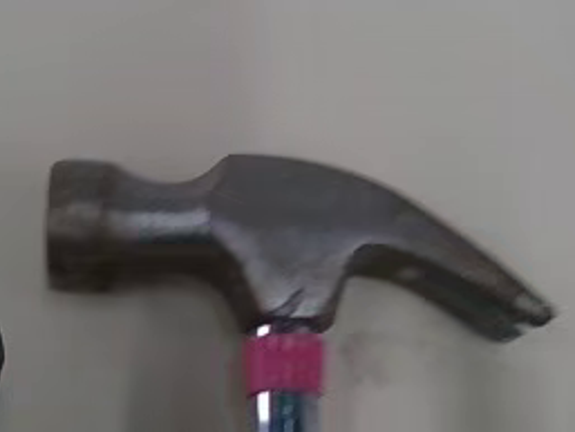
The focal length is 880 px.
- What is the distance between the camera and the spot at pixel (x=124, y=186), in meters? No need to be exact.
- ~0.12 m
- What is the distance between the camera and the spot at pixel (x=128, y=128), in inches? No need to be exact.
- ~6 in
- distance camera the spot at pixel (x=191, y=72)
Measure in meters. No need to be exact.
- ~0.15 m
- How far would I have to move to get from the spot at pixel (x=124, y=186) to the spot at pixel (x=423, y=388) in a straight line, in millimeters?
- ~57 mm
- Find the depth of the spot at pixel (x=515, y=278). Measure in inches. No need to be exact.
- ~5 in
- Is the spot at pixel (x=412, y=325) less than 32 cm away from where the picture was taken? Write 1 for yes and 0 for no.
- 1
